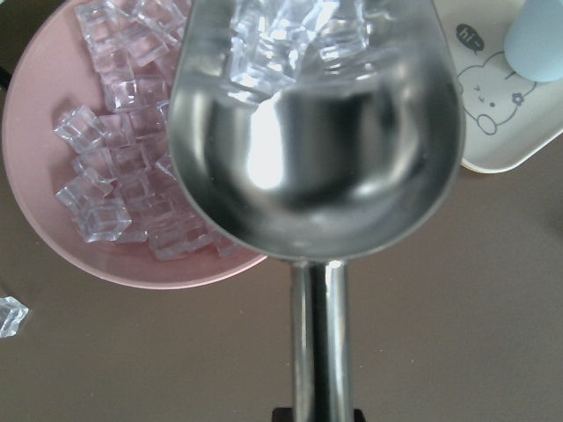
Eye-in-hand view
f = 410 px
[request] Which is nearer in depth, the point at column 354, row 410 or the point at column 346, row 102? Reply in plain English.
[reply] The point at column 354, row 410 is nearer.
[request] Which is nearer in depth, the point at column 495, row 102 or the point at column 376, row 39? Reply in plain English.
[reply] The point at column 376, row 39 is nearer.
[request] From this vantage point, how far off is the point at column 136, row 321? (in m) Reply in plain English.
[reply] Its depth is about 0.303 m.
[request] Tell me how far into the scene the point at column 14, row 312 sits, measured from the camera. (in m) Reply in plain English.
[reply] About 0.307 m.
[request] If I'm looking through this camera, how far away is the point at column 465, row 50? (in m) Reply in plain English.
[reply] It's about 0.325 m away.
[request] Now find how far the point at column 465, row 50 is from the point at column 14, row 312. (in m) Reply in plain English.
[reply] The distance is about 0.406 m.
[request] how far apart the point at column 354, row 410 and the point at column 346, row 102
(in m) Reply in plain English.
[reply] It comes to 0.105 m.
